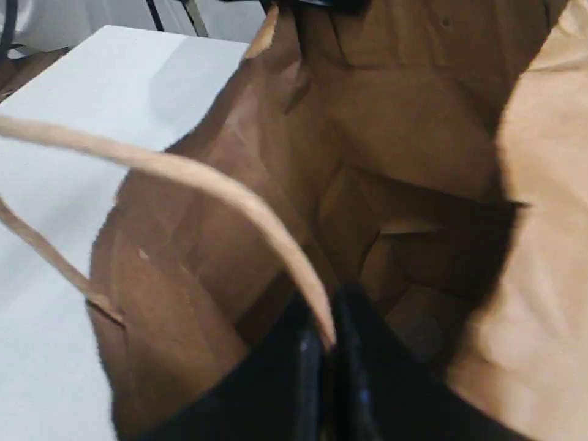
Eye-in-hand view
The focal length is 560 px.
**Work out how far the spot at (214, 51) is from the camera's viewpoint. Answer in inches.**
Maybe 32.8 in.

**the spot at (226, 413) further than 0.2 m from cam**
no

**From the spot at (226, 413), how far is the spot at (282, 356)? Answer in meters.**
Just about 0.018 m.

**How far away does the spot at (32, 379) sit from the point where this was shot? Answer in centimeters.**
52.4 cm or so.

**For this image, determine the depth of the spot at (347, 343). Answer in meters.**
It's roughly 0.091 m from the lens.

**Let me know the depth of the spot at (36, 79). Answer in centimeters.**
It's about 97.2 cm away.

